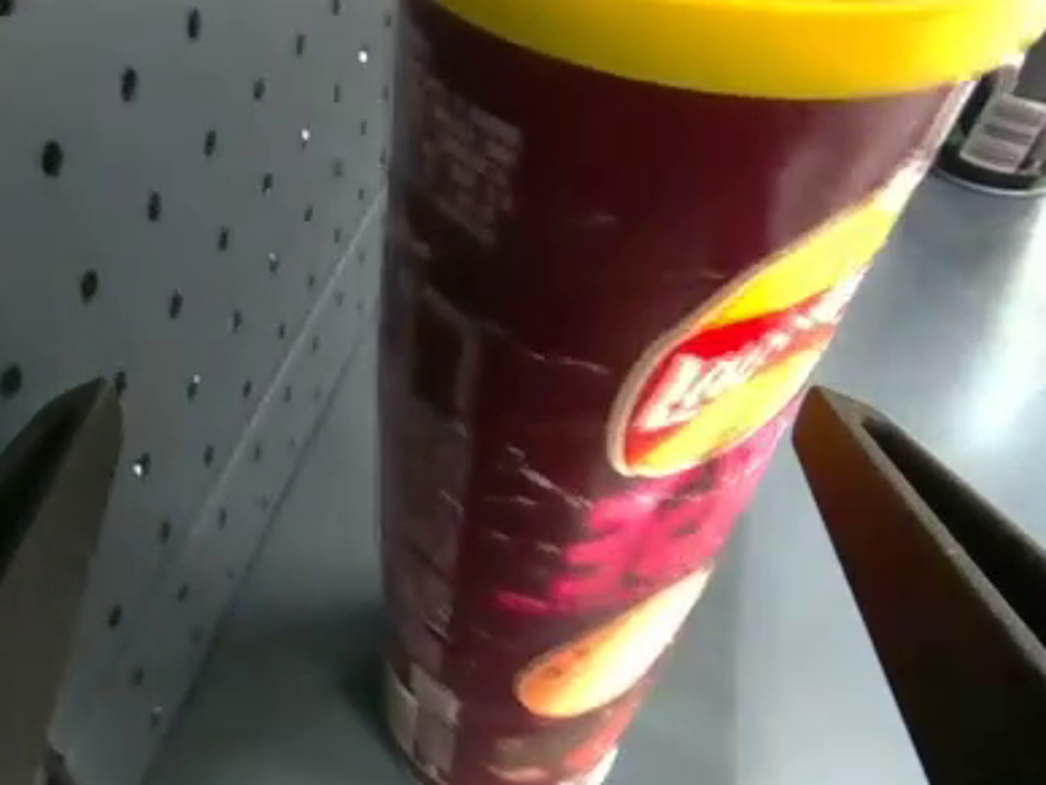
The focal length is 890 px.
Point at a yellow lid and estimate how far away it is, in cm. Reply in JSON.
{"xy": [756, 22], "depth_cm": 7.0}
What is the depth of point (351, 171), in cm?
30.8
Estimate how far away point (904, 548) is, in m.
0.102
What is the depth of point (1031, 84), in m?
0.383
